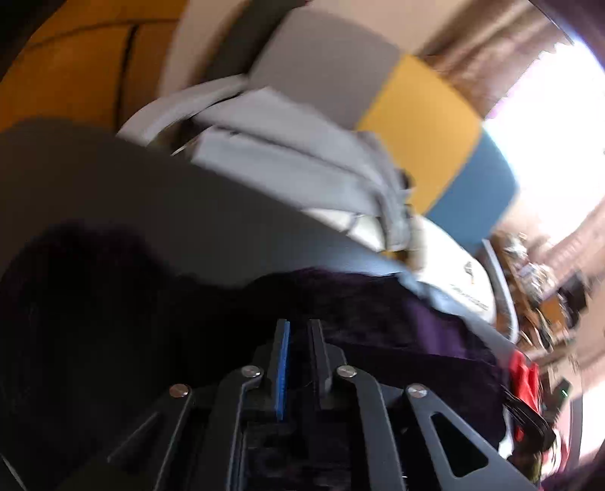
From the lens, point x=151, y=311 is about 0.146 metres away.
In this photo, of point x=293, y=190 and point x=305, y=218, the one closer to the camera is point x=305, y=218.
Between point x=277, y=251 and point x=399, y=155, the object deeper in the scene is point x=399, y=155.
From the viewpoint of this photo, point x=157, y=186 is 0.211 metres away.
The distance from the camera to point x=140, y=225 comes out to 0.179 metres.
